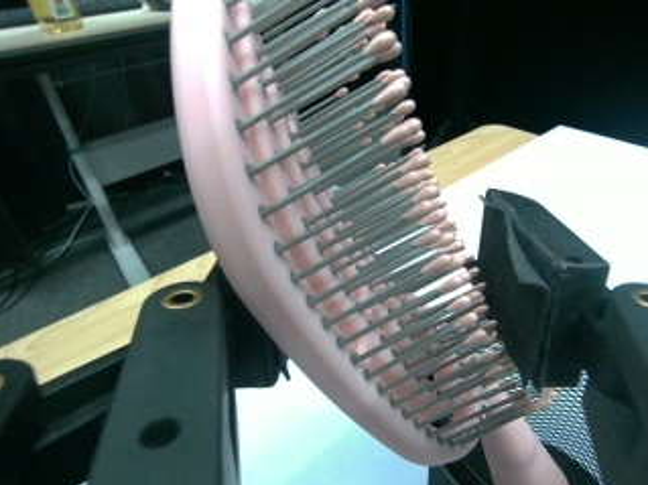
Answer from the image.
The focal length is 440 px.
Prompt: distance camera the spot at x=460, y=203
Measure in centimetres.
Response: Roughly 40.1 centimetres from the viewpoint.

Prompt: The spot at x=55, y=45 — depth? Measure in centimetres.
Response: It's 83.0 centimetres away.

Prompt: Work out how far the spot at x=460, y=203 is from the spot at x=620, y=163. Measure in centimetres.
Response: The distance is about 18.7 centimetres.

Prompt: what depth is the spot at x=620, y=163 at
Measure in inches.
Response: Approximately 16.8 inches.

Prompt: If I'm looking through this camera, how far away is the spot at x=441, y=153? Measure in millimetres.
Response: Around 537 millimetres.

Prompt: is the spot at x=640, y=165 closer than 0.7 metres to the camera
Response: yep

